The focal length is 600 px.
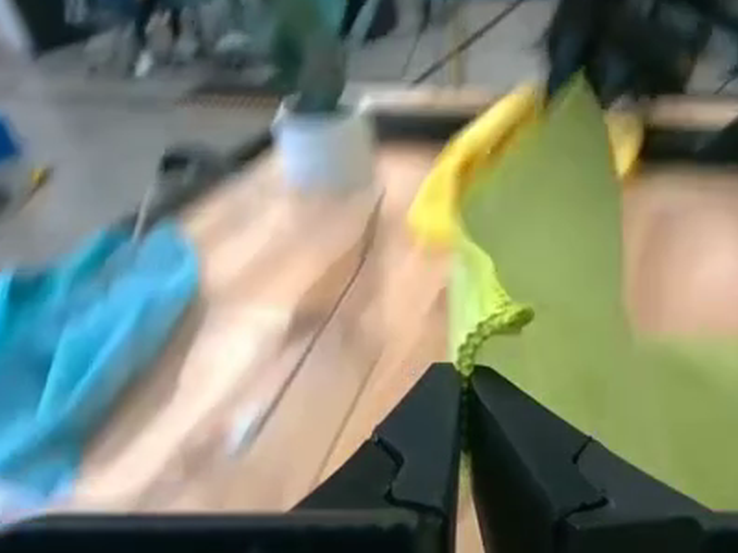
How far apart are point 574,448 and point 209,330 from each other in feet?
1.345

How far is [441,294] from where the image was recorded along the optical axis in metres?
0.449

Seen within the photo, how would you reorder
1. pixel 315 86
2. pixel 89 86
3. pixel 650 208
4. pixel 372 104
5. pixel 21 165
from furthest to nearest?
pixel 89 86 → pixel 21 165 → pixel 372 104 → pixel 315 86 → pixel 650 208

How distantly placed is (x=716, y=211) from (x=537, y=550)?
515mm

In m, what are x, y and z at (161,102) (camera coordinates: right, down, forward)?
(-1.246, -1.051, 3.709)

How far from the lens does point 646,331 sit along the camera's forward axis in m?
0.382

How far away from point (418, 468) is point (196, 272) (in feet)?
1.481

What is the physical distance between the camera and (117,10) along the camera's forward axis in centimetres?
413.6

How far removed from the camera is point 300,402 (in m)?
0.378

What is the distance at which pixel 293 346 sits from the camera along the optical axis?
425 mm

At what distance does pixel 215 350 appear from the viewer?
434 millimetres

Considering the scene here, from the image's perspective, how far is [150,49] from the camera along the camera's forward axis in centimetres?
426.1

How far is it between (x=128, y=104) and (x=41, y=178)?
3.287 ft

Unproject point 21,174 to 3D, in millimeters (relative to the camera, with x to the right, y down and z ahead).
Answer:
(-1677, -491, 2993)

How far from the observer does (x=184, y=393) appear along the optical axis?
0.402 meters

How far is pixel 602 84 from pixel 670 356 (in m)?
0.172

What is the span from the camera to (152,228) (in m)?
0.570

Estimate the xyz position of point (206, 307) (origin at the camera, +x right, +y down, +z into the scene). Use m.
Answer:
(-0.128, 0.025, 0.481)

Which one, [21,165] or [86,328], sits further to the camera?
[21,165]

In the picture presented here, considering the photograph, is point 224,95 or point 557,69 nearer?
point 557,69

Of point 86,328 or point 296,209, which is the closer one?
point 86,328

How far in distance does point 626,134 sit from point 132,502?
1.681 feet

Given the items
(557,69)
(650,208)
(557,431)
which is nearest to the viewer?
(557,431)
